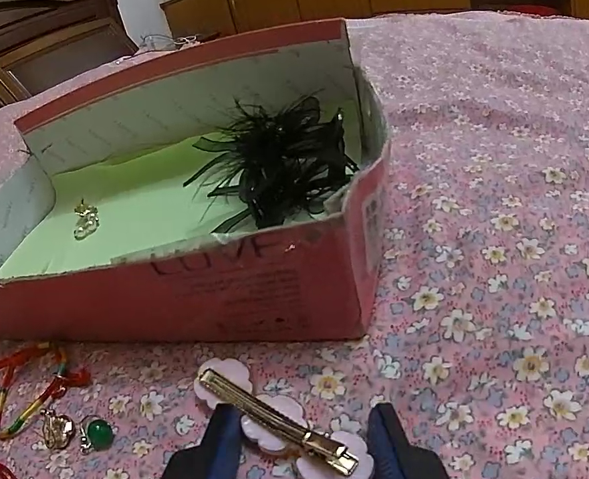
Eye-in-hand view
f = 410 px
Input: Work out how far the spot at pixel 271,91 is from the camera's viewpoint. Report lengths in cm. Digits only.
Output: 24.6
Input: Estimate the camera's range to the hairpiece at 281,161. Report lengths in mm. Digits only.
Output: 199
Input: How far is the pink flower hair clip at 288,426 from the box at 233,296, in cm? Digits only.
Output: 4.6
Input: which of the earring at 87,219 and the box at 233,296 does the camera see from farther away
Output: earring
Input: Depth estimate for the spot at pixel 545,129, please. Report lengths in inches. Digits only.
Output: 8.6
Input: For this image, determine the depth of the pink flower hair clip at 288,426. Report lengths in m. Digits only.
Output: 0.108
